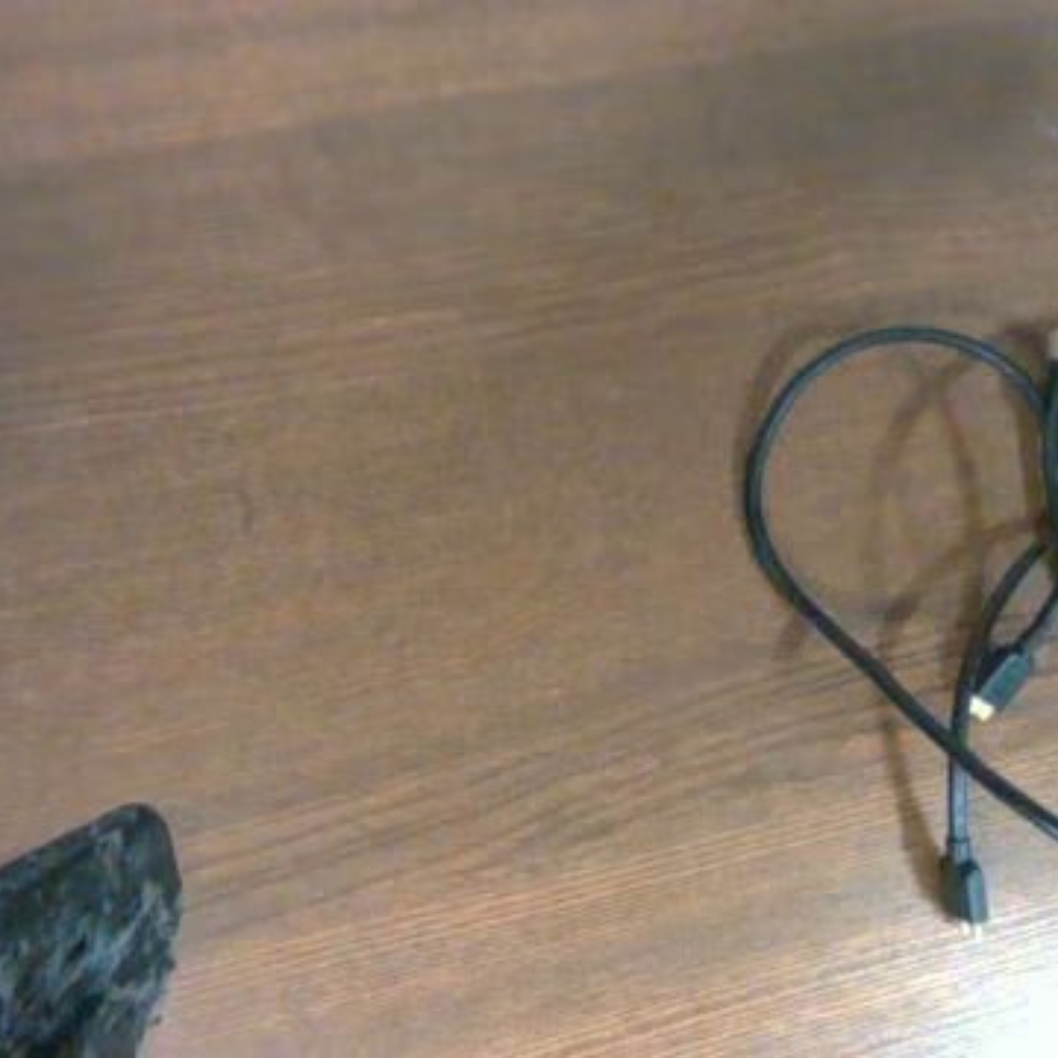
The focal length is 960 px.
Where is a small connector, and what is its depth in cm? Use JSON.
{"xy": [1009, 671], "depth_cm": 33.1}
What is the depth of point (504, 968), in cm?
30.4
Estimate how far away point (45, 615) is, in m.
0.311
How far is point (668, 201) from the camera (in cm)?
36.3
